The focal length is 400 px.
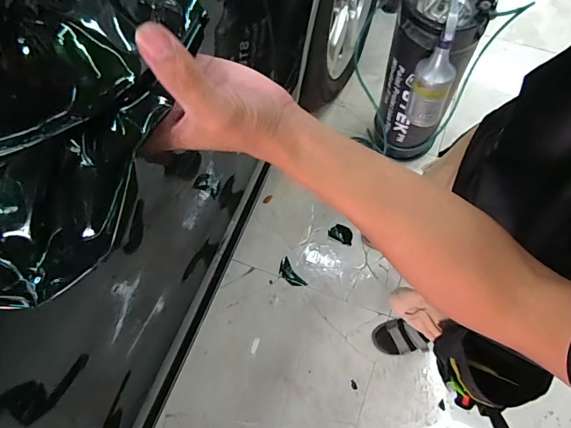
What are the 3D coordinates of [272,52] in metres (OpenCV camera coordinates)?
(-0.035, -0.459, 1.145)

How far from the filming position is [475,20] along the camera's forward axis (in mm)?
875

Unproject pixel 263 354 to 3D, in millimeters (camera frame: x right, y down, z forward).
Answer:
(-67, 441, 1269)

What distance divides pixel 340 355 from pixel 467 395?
2.468ft

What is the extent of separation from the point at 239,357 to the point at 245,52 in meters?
0.907

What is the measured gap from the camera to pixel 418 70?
920 mm

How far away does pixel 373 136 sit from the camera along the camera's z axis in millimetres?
1375

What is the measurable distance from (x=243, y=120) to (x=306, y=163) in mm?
55

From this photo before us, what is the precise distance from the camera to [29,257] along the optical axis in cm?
25.7

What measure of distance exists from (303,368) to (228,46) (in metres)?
0.959

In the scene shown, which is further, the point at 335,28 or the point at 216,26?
the point at 335,28

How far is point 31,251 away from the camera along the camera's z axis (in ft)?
0.847

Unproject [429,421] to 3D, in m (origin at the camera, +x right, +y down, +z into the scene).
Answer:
(0.420, 0.604, 1.142)

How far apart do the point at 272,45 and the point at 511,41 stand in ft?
3.560

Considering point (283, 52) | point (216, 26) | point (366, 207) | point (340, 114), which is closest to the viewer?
point (366, 207)

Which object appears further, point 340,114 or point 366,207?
point 340,114

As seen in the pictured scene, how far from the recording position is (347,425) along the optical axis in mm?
1153

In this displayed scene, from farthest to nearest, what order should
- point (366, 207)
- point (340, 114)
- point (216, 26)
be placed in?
point (340, 114), point (216, 26), point (366, 207)

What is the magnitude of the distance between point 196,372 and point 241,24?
40.10 inches

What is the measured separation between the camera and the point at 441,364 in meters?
0.546

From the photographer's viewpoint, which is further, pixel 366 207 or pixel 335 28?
pixel 335 28

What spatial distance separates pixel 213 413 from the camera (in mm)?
1233

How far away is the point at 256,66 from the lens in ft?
3.797
